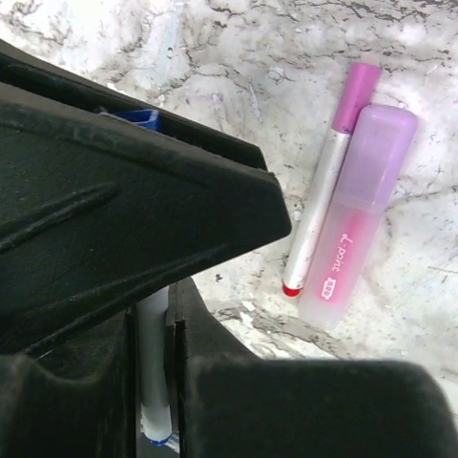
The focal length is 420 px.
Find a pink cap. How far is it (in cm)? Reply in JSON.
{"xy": [363, 75], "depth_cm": 18.0}
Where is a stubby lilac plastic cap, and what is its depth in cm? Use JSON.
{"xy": [388, 123], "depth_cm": 17.3}
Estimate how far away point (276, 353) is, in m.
0.26
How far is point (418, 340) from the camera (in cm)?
21.4
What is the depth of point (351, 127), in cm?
18.7
